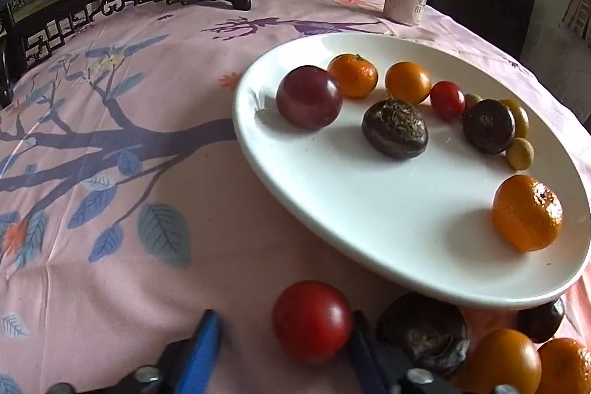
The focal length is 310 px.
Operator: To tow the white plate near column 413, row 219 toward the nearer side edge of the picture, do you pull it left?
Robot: No
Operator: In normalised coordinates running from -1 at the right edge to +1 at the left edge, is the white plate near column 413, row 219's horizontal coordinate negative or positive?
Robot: Negative
